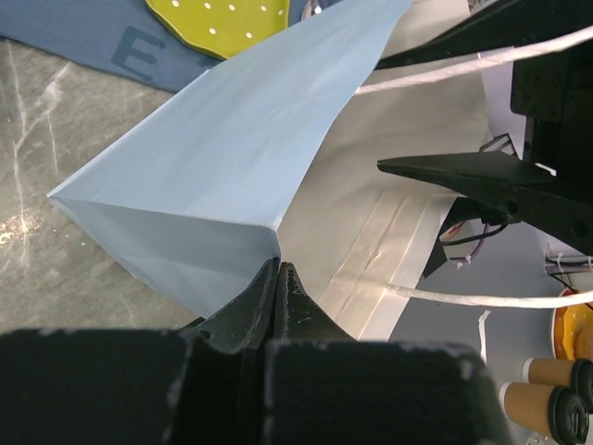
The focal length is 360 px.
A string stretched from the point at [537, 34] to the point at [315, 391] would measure 17 cm.
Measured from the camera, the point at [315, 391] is 3 cm away.
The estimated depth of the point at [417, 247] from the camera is 23 cm.
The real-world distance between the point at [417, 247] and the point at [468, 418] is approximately 21 cm.
